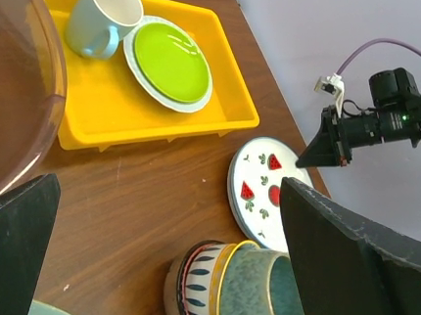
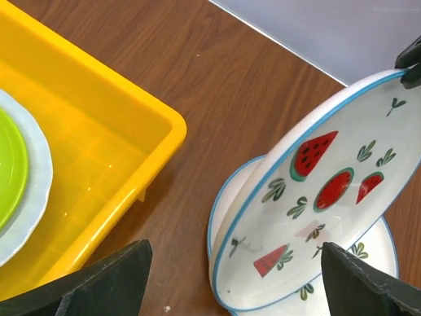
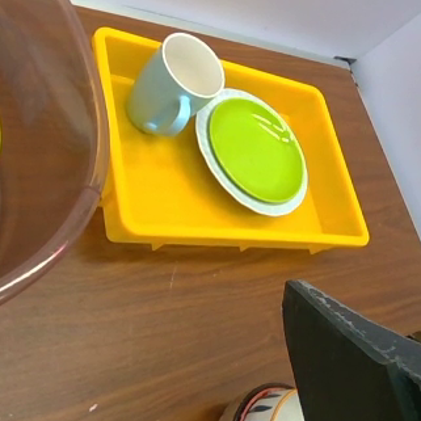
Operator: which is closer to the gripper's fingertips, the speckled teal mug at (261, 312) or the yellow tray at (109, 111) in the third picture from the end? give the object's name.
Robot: The speckled teal mug
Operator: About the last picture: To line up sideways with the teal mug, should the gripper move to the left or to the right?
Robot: Right
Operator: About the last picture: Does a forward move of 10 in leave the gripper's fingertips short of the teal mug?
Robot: Yes
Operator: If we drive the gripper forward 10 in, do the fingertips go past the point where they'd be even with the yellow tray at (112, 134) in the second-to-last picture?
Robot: Yes
